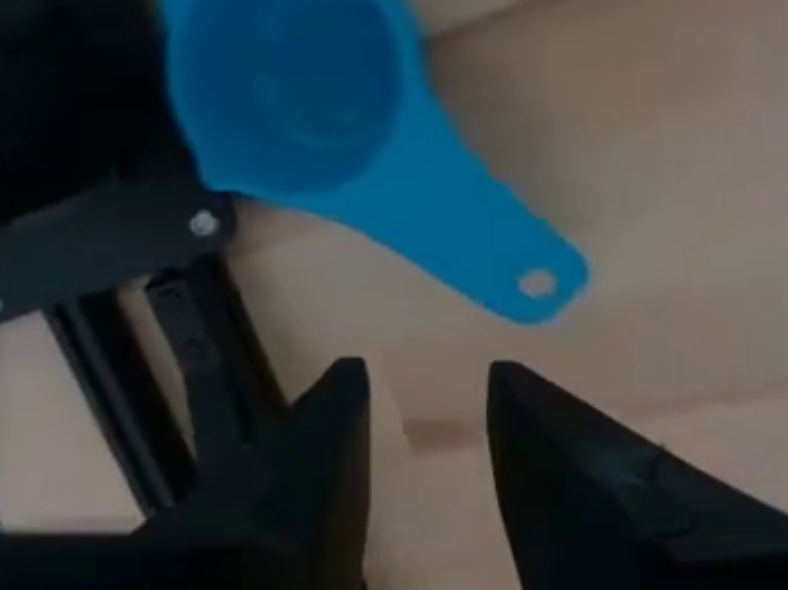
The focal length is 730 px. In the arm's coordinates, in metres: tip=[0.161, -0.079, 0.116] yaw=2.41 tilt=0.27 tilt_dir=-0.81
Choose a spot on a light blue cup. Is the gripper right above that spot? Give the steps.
Light blue cup: pixel (302, 73)
Where the gripper would land: (508, 223)
Error right in the image ≈ -0.063 m
Error up in the image ≈ 0.039 m
Image right, in the arm's axes = (cos(yaw), sin(yaw)) = (cos(2.41), sin(2.41)) = (-0.744, 0.668)
Image up, in the arm's axes = (-sin(yaw), cos(yaw)) = (-0.668, -0.744)
Move = error right × image right + error up × image up = -0.063 × (-0.744, 0.668) + 0.039 × (-0.668, -0.744) = (0.021, -0.071) m
Target = tip + move = (0.161, -0.079) + (0.021, -0.071) = (0.182, -0.150) m
Distance to move = √(0.021² + (-0.071)²) = 0.074 m
Lined up (within 0.02 m)? 0.074 ≥ 0.02, so no
